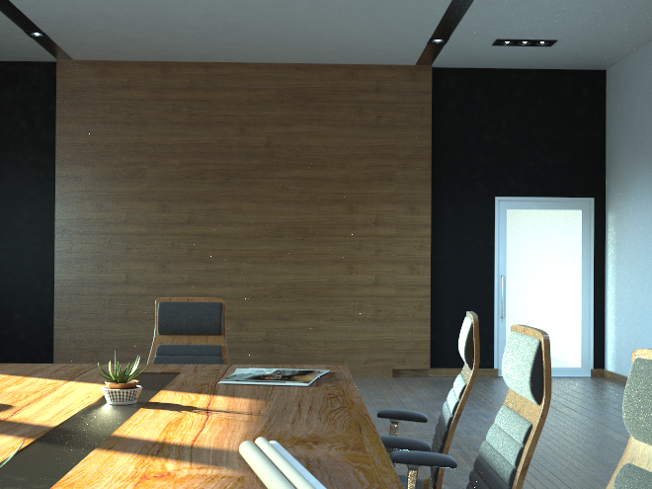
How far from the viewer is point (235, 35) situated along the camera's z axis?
9166 mm

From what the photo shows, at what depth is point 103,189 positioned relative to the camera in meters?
10.3

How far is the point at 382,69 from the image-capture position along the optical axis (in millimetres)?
10438

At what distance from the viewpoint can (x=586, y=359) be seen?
34.5ft

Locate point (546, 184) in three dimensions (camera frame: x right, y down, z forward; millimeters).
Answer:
(2662, -726, 10560)

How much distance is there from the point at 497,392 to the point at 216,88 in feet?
15.6

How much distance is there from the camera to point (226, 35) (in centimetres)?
917

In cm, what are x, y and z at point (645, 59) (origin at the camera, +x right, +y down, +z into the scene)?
(343, -198, 941)

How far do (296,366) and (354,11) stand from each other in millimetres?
4839

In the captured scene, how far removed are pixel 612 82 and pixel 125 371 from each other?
28.2ft

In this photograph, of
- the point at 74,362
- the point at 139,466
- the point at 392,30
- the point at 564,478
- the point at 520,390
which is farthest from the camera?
the point at 74,362

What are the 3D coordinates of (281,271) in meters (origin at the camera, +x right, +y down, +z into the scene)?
(-0.53, 0.32, 10.33)

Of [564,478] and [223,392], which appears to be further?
[564,478]

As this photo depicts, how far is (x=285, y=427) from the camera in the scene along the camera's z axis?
8.90 ft

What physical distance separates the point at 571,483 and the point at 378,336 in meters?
5.16

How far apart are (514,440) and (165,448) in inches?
39.1

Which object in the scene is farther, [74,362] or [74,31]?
[74,362]

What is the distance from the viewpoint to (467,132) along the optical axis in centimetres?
1055

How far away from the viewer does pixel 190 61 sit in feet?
34.0

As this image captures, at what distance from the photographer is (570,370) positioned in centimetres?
1051

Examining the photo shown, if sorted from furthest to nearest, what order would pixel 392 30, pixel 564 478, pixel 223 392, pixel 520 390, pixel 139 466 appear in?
1. pixel 392 30
2. pixel 564 478
3. pixel 223 392
4. pixel 520 390
5. pixel 139 466

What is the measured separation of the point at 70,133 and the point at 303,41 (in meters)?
3.03

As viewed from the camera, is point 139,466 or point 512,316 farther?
point 512,316
